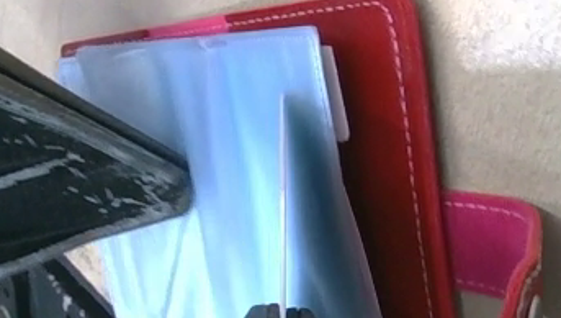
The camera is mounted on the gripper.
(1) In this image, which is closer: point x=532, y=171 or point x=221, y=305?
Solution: It's point x=532, y=171.
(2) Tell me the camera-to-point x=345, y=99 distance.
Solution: Roughly 15.0 cm.
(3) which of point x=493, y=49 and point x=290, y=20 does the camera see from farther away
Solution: That's point x=290, y=20.
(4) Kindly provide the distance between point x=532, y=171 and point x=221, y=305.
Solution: My estimate is 10.1 cm.
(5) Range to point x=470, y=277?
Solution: I'd say 14.2 cm.
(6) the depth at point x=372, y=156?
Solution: Somewhere near 14.8 cm.
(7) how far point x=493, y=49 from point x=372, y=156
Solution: approx 3.4 cm
